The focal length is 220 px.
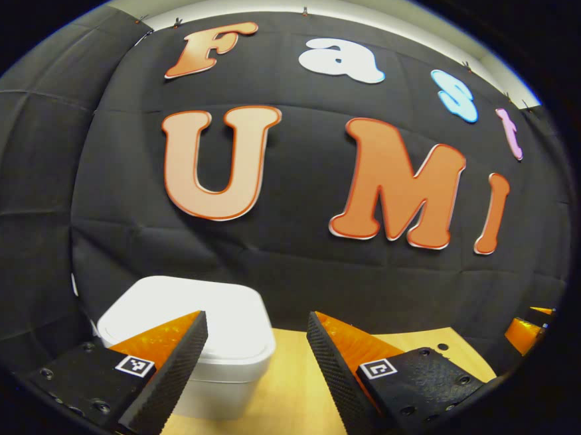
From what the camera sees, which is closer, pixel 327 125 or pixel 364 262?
pixel 327 125

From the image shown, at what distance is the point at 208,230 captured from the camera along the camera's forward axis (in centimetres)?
53.1

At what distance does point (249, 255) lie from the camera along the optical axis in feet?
1.754

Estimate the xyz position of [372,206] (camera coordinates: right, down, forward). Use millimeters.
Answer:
(198, -31, 482)

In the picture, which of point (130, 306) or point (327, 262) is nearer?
point (130, 306)

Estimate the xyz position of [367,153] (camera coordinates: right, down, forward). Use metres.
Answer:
(0.185, -0.170, 0.457)

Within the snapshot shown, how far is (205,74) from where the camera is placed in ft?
1.516

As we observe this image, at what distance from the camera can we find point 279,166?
0.478 meters

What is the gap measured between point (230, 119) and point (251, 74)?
18.3cm

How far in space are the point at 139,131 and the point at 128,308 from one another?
1.901ft

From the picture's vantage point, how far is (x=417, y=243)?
0.505m

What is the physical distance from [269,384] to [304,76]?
907 millimetres

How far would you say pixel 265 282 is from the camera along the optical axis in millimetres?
552

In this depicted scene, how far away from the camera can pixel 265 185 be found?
489 mm

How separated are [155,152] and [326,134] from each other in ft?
1.564

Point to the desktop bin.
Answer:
[222, 388]

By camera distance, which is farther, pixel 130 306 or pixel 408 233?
pixel 408 233

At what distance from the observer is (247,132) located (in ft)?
1.510
